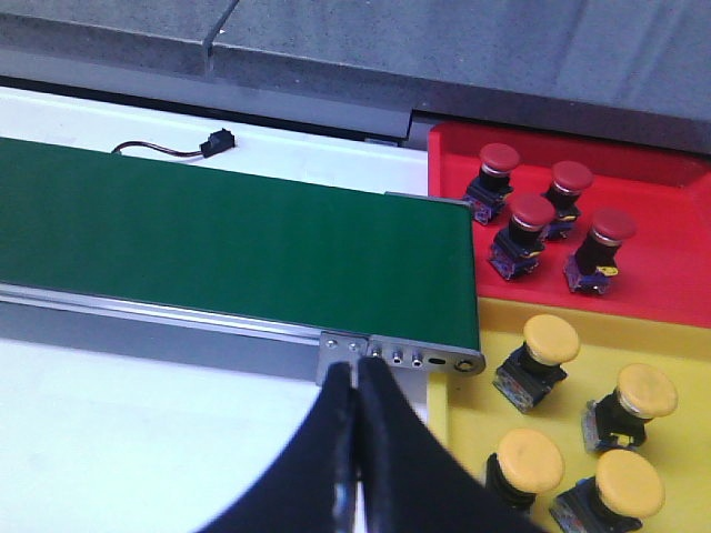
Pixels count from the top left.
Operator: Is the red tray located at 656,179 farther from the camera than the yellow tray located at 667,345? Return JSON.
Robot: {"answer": true}
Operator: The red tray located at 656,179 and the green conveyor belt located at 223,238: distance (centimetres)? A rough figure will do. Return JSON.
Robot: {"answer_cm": 50}
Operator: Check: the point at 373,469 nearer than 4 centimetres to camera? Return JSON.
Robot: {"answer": false}
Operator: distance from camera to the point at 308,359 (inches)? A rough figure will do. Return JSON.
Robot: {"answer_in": 17}
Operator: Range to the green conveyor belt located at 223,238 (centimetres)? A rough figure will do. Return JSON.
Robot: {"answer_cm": 42}
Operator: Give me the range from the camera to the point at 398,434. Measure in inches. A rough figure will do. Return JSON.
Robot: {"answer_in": 3}
